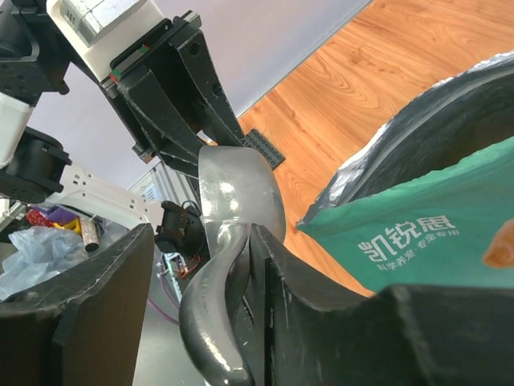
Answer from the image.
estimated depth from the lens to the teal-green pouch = 232 mm
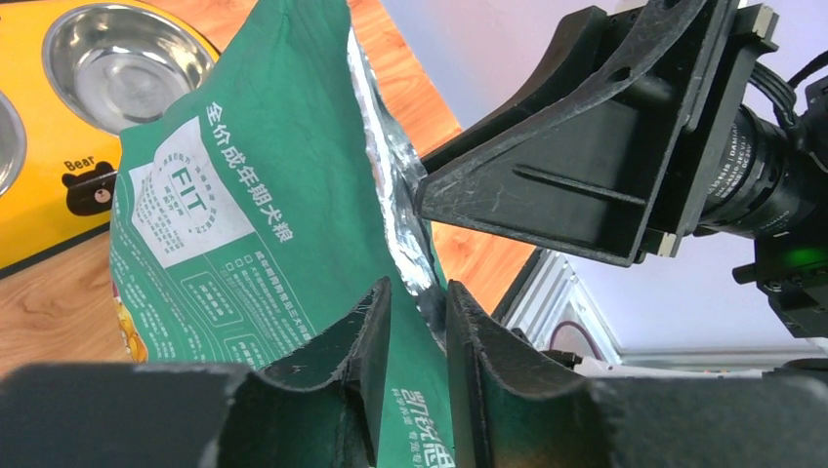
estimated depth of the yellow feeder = 397 mm
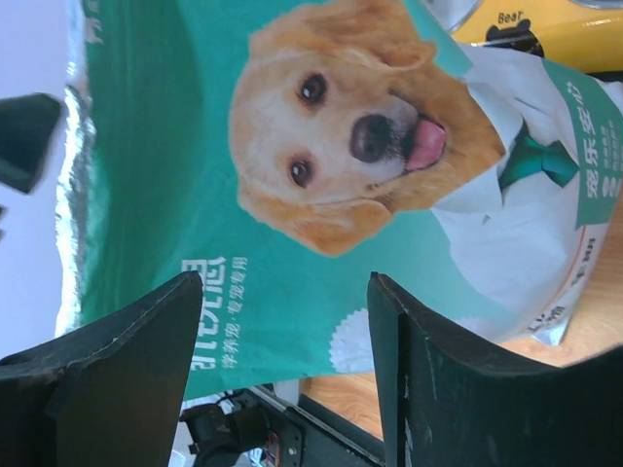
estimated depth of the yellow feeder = 296 mm
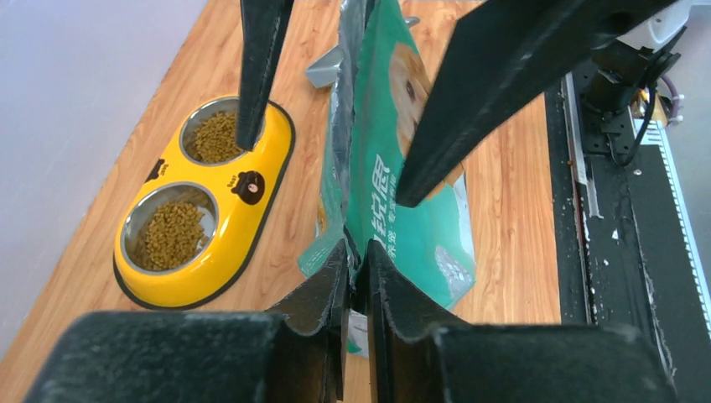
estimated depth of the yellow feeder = 511 mm
